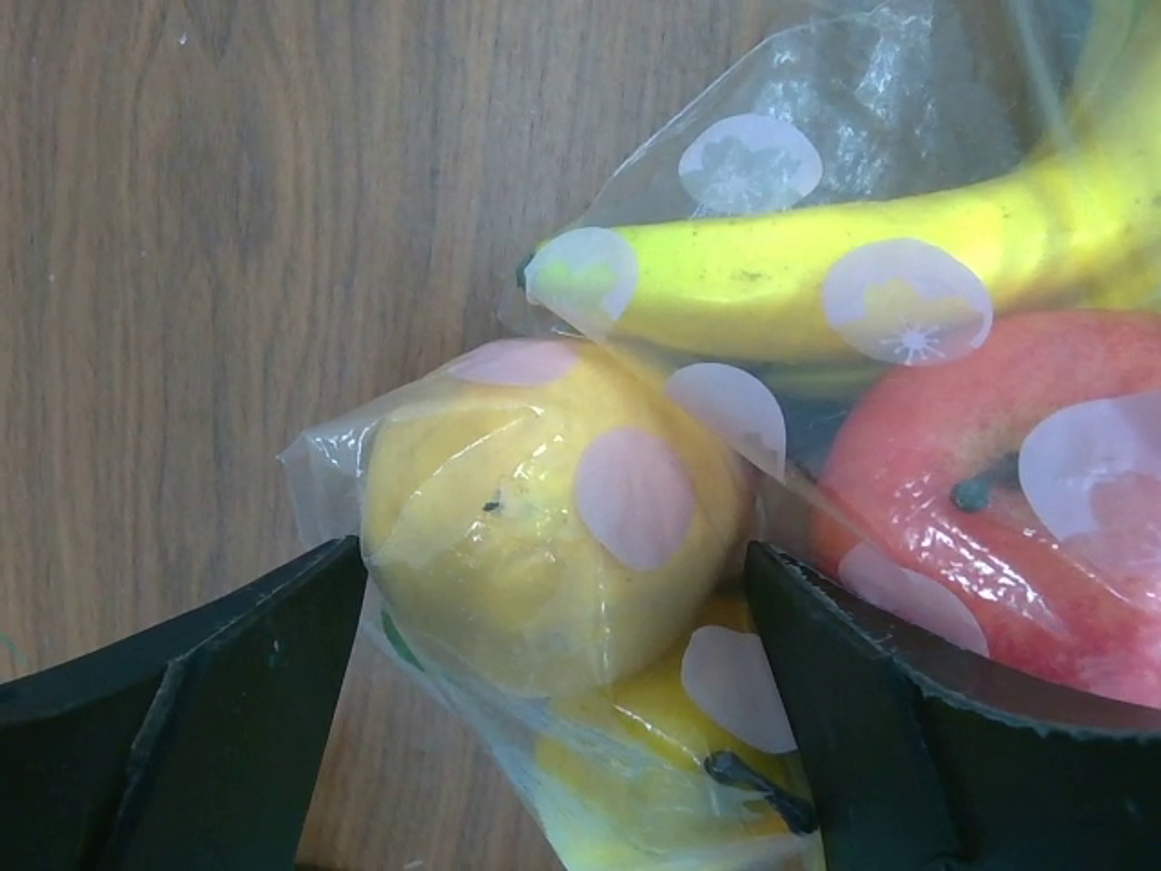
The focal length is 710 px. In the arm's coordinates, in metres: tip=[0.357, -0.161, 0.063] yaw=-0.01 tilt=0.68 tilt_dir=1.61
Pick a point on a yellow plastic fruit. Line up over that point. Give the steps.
Yellow plastic fruit: at (554, 516)
Where the gripper would land: (553, 558)
Offset right in the image ≈ 0.002 m
Offset up in the image ≈ 0.016 m
Image right, in the arm's axes = (cos(yaw), sin(yaw)) = (cos(-0.01), sin(-0.01)) = (1.000, -0.010)
Image up, in the arm's axes = (-sin(yaw), cos(yaw)) = (0.010, 1.000)
Move = offset right × image right + offset up × image up = 0.002 × (1.000, -0.010) + 0.016 × (0.010, 1.000) = (0.002, 0.016) m
Target = tip + move = (0.357, -0.161) + (0.002, 0.016) = (0.359, -0.145) m
Length of the move = √(0.002² + 0.016²) = 0.016 m
Lined up before moving (within 0.02 m)? 0.016 < 0.02, so yes
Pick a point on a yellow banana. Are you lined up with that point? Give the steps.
Yellow banana: at (1062, 231)
Where the gripper would land: (553, 558)
Offset right in the image ≈ 0.087 m
Offset up in the image ≈ 0.064 m
Image right, in the arm's axes = (cos(yaw), sin(yaw)) = (cos(-0.01), sin(-0.01)) = (1.000, -0.010)
Image up, in the arm's axes = (-sin(yaw), cos(yaw)) = (0.010, 1.000)
Move = offset right × image right + offset up × image up = 0.087 × (1.000, -0.010) + 0.064 × (0.010, 1.000) = (0.088, 0.063) m
Target = tip + move = (0.357, -0.161) + (0.088, 0.063) = (0.445, -0.098) m
Length of the move = √(0.088² + 0.063²) = 0.108 m
Lined up (within 0.02 m)? 0.108 ≥ 0.02, so no
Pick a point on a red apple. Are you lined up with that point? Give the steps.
Red apple: at (989, 481)
Where the gripper would land: (553, 558)
Offset right in the image ≈ 0.070 m
Offset up in the image ≈ 0.025 m
Image right, in the arm's axes = (cos(yaw), sin(yaw)) = (cos(-0.01), sin(-0.01)) = (1.000, -0.010)
Image up, in the arm's axes = (-sin(yaw), cos(yaw)) = (0.010, 1.000)
Move = offset right × image right + offset up × image up = 0.070 × (1.000, -0.010) + 0.025 × (0.010, 1.000) = (0.070, 0.024) m
Target = tip + move = (0.357, -0.161) + (0.070, 0.024) = (0.427, -0.137) m
Length of the move = √(0.070² + 0.024²) = 0.074 m
Lined up (within 0.02 m)? 0.074 ≥ 0.02, so no
